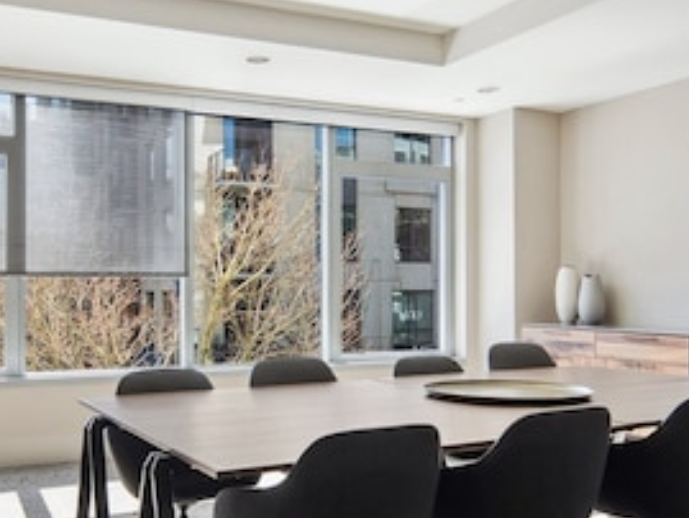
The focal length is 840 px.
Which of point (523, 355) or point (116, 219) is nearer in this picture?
point (523, 355)

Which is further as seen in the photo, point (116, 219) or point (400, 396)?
point (116, 219)

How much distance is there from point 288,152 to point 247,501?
4.87 metres

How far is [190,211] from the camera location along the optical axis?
6.23 metres

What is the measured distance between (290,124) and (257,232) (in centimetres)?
90

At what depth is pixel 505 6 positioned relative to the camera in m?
5.22

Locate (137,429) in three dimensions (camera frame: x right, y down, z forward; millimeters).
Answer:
(-650, 532, 2557)

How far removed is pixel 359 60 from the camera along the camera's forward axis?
218 inches

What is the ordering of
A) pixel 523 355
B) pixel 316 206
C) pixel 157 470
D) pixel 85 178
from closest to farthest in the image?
pixel 157 470 → pixel 523 355 → pixel 85 178 → pixel 316 206

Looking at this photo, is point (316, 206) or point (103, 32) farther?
point (316, 206)

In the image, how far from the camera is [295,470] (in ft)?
6.64

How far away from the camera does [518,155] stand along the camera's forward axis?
6972 millimetres

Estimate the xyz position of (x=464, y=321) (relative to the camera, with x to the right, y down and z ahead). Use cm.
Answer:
(102, 55, 730)

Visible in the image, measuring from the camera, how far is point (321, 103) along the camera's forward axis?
6.69m

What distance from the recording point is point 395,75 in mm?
5929

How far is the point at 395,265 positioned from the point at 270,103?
5.64ft

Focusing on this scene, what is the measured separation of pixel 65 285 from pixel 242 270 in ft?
4.48

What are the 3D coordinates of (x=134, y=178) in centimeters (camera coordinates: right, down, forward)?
(-151, -57, 600)

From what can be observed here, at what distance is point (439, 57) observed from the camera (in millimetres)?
5723

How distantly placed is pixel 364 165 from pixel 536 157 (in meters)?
1.40

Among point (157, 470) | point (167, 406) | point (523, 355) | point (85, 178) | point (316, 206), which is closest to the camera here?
point (157, 470)

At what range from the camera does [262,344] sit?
6595 millimetres

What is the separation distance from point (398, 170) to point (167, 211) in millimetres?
2066
